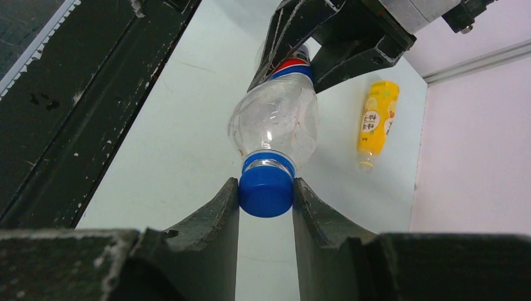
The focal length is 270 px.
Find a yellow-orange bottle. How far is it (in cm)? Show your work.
Position in the image: (381, 103)
Edges: (365, 171), (386, 81)
Size in the image = √((386 − 365)² + (171 − 81)²) = 92 px
True size ≈ 21.3 cm
Distance from the camera = focal length × true size / size in the image = 270 × 21.3 / 92 = 62.5 cm
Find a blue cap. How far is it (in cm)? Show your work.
Position in the image: (266, 182)
Edges: (265, 217), (267, 152)
Size in the image = √((267 − 265)² + (217 − 152)²) = 65 px
True size ≈ 3.5 cm
Distance from the camera = focal length × true size / size in the image = 270 × 3.5 / 65 = 14.5 cm
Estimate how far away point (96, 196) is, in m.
0.33
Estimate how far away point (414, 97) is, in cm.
81.4
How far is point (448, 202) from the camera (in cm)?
68.5
